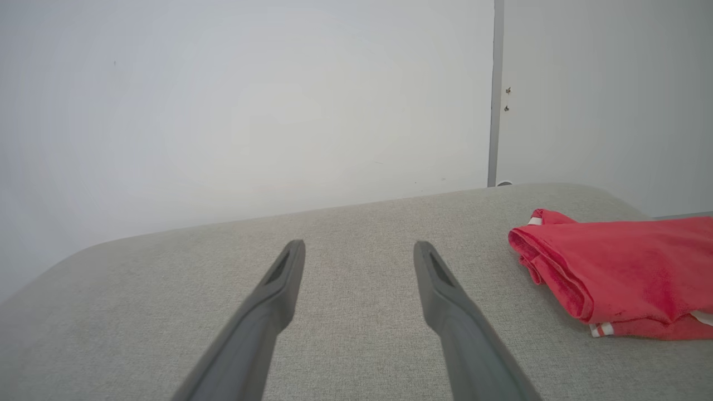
- From this vantage point, how far off is the spot at (453, 307)? In mm, please. A rough figure will do. Say it as you would aloud.
- Seventy-four millimetres
- Give me the range from the camera to the spot at (530, 262). In mm, please. A rough figure will do. Say it as you would aloud.
- Two hundred sixty millimetres
- Tell me whether the spot at (206, 301) is closer to the camera than the spot at (584, 30).
- Yes
- camera to the spot at (131, 241) distance pls
In mm, please. A rough figure will do. Say it as you would aloud.
- Five hundred seventy-three millimetres
- Tell me how far into the scene the spot at (400, 173) sits, measured from the camera. In mm, please. A rough figure will do. Say it as you would aloud.
- Six hundred forty-nine millimetres
- depth from camera for the spot at (246, 70)
In mm, please. A rough figure will do. Say it as you would aloud.
- Five hundred sixty-nine millimetres
- Can you estimate how far the spot at (206, 301) is from the spot at (400, 173)? In mm, please. A rough figure will do. Say it as you would aloud.
- Four hundred sixty-nine millimetres
